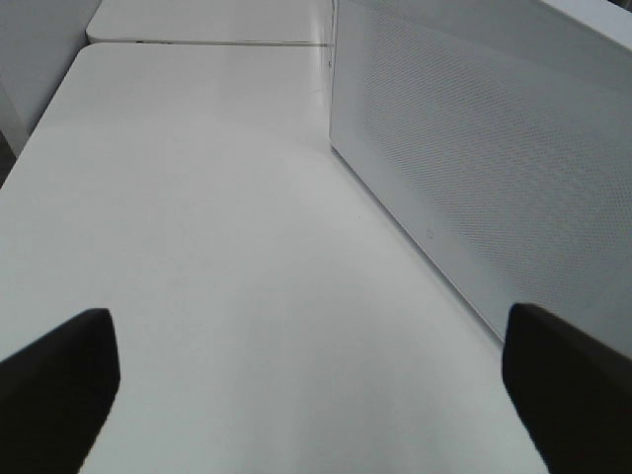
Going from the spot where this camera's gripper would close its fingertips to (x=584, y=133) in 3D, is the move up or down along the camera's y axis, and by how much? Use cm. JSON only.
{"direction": "up", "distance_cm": 7.4}

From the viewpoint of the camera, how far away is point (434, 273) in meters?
0.426

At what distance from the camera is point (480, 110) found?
0.318 metres

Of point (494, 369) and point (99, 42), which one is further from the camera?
point (99, 42)

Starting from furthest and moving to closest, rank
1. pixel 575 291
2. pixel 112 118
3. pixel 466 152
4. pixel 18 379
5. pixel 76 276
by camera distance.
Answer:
1. pixel 112 118
2. pixel 76 276
3. pixel 466 152
4. pixel 575 291
5. pixel 18 379

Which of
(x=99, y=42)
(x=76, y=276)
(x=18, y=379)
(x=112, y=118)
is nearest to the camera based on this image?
(x=18, y=379)

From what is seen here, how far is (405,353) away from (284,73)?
398mm

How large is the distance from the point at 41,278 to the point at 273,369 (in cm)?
21.9

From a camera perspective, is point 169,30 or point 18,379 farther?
point 169,30

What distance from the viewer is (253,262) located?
435 mm

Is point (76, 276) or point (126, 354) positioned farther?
point (76, 276)

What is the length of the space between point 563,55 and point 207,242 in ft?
1.043

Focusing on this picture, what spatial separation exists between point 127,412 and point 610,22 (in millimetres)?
376

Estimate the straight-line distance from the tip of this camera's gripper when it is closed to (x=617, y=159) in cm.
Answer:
20.5

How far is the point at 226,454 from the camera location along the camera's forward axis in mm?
329

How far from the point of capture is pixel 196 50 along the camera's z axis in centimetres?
66.4

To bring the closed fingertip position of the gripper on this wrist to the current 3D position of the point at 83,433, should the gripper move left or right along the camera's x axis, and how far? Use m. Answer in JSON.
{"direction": "left", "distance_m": 0.049}

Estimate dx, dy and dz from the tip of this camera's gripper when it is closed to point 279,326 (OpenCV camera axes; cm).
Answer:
(-2.8, 5.8, 27.2)

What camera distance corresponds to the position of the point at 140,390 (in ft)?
1.176

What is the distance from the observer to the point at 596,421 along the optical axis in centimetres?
8.8

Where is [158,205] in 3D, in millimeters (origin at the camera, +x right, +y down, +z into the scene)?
(-153, -9, 480)

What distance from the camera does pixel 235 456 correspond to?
0.328m

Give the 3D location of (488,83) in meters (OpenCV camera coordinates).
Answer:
(0.108, -0.082, 0.305)

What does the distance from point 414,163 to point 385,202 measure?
2.97 inches

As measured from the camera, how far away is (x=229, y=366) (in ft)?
1.215

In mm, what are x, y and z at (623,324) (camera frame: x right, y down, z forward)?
(172, 61, 274)

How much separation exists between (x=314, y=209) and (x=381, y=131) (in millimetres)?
100
